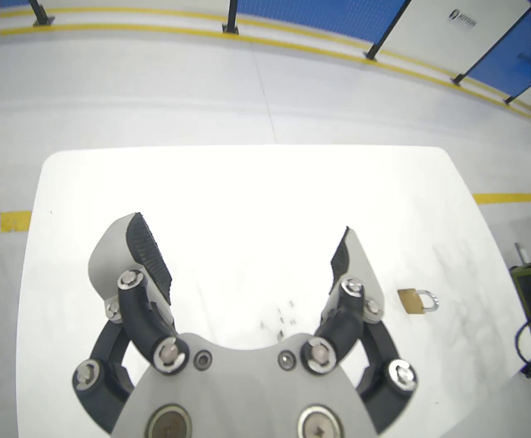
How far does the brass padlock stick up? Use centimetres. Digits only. 4.2
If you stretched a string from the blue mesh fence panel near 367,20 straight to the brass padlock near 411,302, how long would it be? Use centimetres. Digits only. 263.8
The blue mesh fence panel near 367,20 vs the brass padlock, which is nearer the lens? brass padlock
